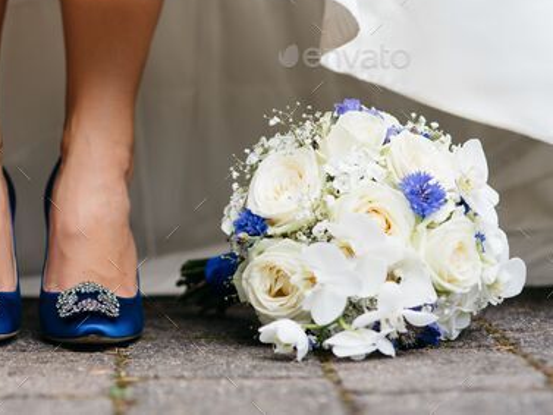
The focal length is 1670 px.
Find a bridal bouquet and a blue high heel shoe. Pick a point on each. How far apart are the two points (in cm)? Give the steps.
Bridal bouquet: at (358, 235), depth ≈ 129.4 cm
Blue high heel shoe: at (87, 305), depth ≈ 134.2 cm
Gap in the image plane ≈ 21.9 cm
Depth gap = 134.2 - 129.4 = 4.8 cm
Straight-line distance = √(gap in the image plane² + depth gap²) = √(21.9² + 4.8²) = 22.4 cm
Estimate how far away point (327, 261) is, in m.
1.297
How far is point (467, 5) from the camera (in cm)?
138.8
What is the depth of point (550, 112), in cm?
138.3
